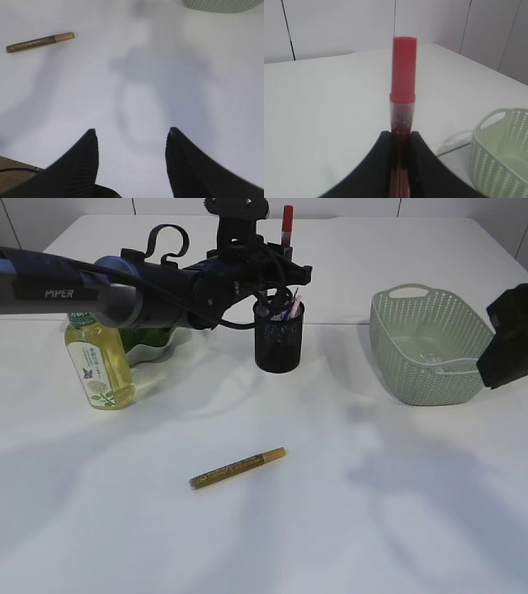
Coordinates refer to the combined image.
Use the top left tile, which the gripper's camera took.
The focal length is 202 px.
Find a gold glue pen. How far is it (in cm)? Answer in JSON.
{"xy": [40, 42], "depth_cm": 37.3}
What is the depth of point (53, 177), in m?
0.070
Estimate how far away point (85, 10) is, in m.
0.383
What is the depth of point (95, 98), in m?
0.369
